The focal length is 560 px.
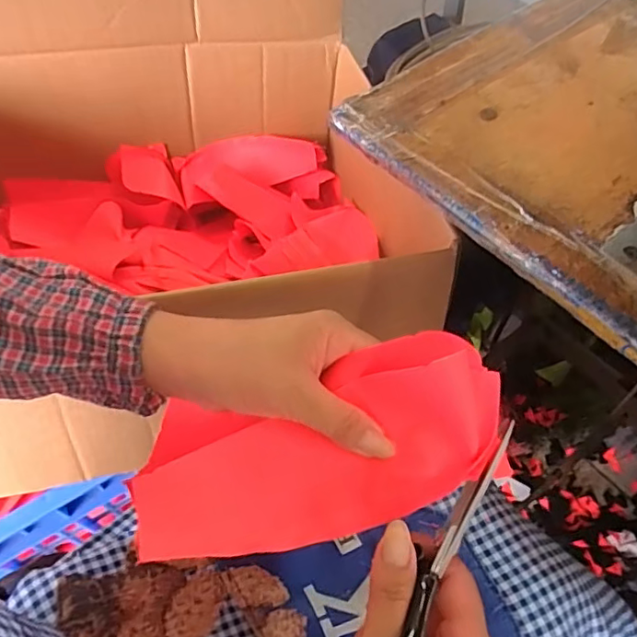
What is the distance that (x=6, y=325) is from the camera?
0.997ft

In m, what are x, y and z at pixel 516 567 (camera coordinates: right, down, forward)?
(0.139, 0.175, 0.394)

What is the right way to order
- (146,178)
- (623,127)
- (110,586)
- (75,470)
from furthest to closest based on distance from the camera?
(146,178) > (75,470) > (623,127) > (110,586)

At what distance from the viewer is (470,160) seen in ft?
1.36

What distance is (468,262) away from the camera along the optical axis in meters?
0.98

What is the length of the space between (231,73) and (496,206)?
453 mm

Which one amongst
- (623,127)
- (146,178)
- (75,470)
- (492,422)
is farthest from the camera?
(146,178)

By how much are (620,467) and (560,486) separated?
0.407 feet

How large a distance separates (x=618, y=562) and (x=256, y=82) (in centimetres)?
95.4

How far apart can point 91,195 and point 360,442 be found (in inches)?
22.78

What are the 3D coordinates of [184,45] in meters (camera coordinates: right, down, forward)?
(-0.160, -0.326, 0.669)

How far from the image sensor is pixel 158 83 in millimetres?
697

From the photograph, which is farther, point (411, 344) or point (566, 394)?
point (566, 394)

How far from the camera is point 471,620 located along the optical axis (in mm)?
270

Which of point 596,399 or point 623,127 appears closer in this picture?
point 623,127

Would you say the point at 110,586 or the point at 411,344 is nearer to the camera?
the point at 411,344

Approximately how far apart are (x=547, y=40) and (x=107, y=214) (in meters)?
0.53

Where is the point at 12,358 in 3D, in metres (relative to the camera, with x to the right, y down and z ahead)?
(-0.166, 0.022, 0.304)

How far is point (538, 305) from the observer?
39.55 inches

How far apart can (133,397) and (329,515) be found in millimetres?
125

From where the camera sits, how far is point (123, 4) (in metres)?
0.62

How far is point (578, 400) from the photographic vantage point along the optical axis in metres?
1.08

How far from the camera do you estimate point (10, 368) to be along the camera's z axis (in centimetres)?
30.4
